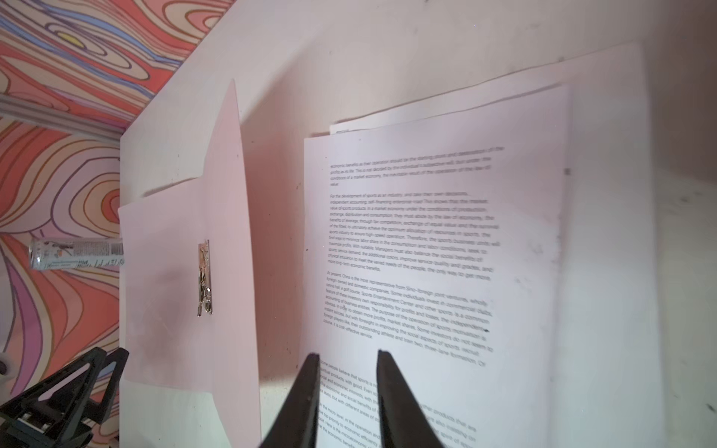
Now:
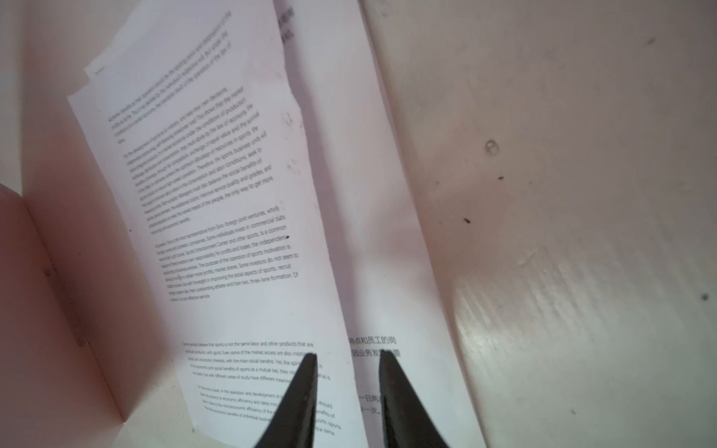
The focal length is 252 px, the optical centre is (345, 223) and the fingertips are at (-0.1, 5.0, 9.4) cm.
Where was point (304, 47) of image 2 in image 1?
[576, 203]
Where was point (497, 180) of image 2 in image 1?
out of view
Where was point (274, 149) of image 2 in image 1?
[503, 260]
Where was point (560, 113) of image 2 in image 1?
out of view
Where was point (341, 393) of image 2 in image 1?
out of view
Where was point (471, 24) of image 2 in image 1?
out of view
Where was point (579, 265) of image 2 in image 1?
out of view
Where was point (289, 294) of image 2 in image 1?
[465, 376]
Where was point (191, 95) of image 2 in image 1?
[426, 182]
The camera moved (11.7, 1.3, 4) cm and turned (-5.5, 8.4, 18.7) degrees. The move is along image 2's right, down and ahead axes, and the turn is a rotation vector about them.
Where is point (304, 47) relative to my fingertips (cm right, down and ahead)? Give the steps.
Match in image 1: (576, 203)
Lens distortion: small
Corrected for the turn = (576, 203) rotated by (5.5, -8.4, -18.7) degrees = (501, 121)
Shift in x = 501 − 304 = 197 px
Pixels from centre = 501 − 345 = 156 px
Depth = (focal length × move right − pixels from centre × move ahead) ÷ shift = (252 × 11.7 − 156 × 4) ÷ 197 = (2948.4 − 624) ÷ 197 = 2324.4 ÷ 197 = 11.8 cm
Right of the camera ≈ -1.9 cm
Down from the camera ≈ -7.8 cm
Offset = (right, down, depth) − fingertips = (-1.9, -7.8, 11.8) − (-0.1, 5.0, 9.4) = (-1.8, -12.8, 2.4) cm
Is that point where the fingertips would close? no
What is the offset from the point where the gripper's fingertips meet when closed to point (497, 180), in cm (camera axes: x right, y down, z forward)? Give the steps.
Match in image 1: out of view, so can't triangulate
Estimated depth ≈ 9.8 cm
Right of the camera = (x − centre x) × depth ÷ focal length = (497 − 345) × 9.8 ÷ 252 = 5.9 cm
Down from the camera = (y − centre y) × depth ÷ focal length = (180 − 223) × 9.8 ÷ 252 = -1.7 cm
Offset = (right, down, depth) − fingertips = (5.9, -1.7, 9.8) − (-0.1, 5.0, 9.4) = (6.0, -6.7, 0.4) cm
Is that point where the fingertips would close? no
